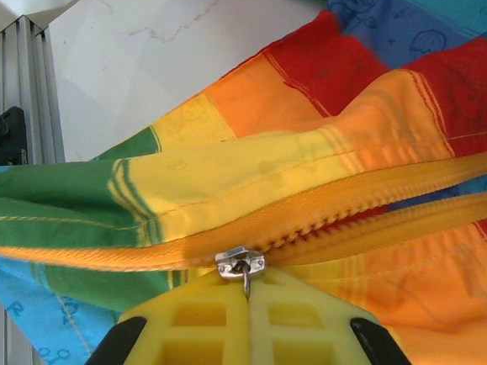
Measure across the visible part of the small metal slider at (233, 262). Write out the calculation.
Physical size ≈ 1.0 cm
Edge pixels: (218, 253), (254, 274)
Apparent size = √((254 - 218)² + (274 - 253)²) = 42 px
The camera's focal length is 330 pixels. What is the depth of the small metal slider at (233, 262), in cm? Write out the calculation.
Distance = focal length · physical size / apparent size = 330 · 1.0 / 42 = 7.9 cm
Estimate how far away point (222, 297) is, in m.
0.072
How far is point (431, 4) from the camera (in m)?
0.225
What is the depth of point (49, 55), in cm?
45.2
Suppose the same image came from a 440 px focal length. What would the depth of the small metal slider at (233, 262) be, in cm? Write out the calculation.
Distance = focal length · physical size / apparent size = 440 · 1.0 / 42 = 10.5 cm
